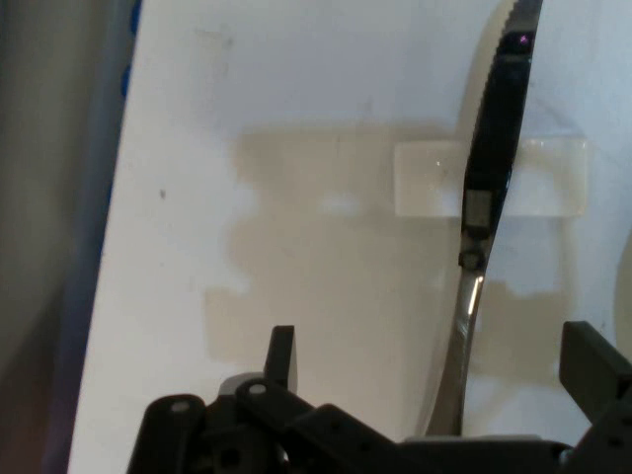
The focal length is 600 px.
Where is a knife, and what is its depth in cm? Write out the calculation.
Location: (490, 149)
Opposite edges: (461, 212), (498, 219)
Apparent size = √((498 − 461)² + (219 − 212)²) = 38 px
Physical size ≈ 1.5 cm
Distance from the camera = focal length × physical size ÷ apparent size = 600 × 1.5 ÷ 38 = 23.7 cm
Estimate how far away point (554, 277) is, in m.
0.25
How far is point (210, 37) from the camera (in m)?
0.27
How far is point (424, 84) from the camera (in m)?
0.26
